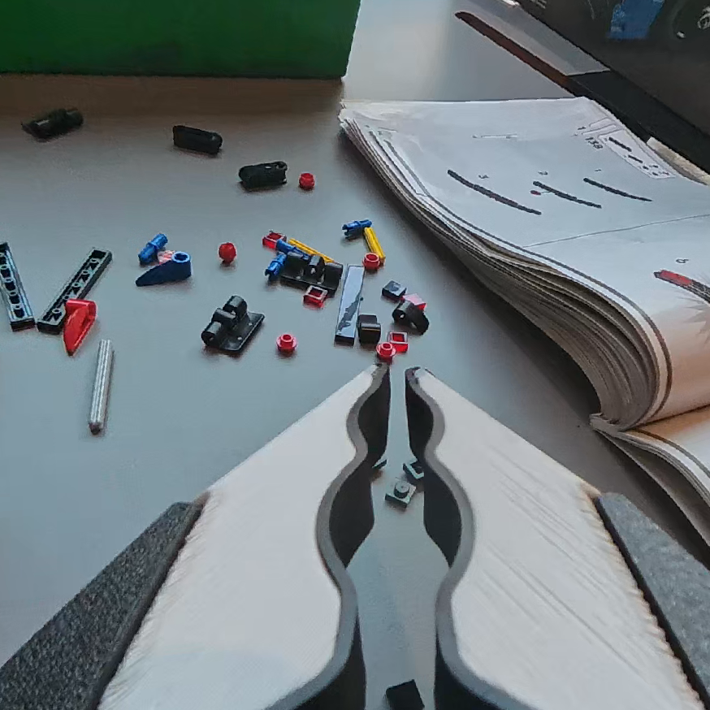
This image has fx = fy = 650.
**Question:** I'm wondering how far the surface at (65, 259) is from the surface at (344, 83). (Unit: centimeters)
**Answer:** They're about 23.7 centimeters apart.

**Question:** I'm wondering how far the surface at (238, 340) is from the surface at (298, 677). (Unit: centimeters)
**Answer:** They're about 19.4 centimeters apart.

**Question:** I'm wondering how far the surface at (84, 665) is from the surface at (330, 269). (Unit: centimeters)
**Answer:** They're about 22.9 centimeters apart.

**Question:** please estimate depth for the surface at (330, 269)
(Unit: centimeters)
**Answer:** Around 28.8 centimeters.

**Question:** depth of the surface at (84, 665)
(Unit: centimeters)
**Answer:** Its depth is about 7.0 centimeters.

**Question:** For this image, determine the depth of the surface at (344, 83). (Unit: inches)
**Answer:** The surface at (344, 83) sits about 17.4 inches away.

